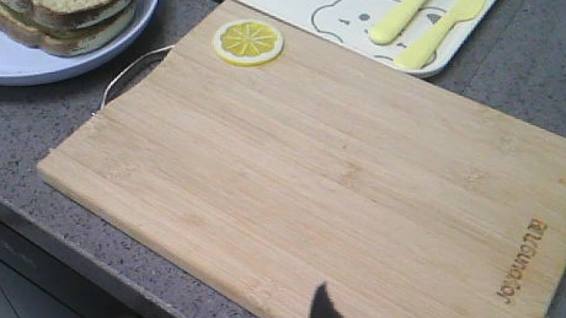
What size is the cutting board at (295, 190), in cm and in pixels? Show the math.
Physical size ~ 32.5 cm
Edges: (104, 109), (550, 298)
Size in the image = sqrt((550 - 104)**2 + (298 - 109)**2) = 484 px
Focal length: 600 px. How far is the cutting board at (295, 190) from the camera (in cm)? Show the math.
Distance from the camera = focal length * physical size / size in the image = 600 * 32.5 / 484 = 40.3 cm
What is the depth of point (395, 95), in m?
0.466
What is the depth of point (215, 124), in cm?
45.1
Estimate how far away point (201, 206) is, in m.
0.405
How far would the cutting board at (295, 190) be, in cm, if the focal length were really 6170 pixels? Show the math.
Distance from the camera = focal length * physical size / size in the image = 6170 * 32.5 / 484 = 414.3 cm
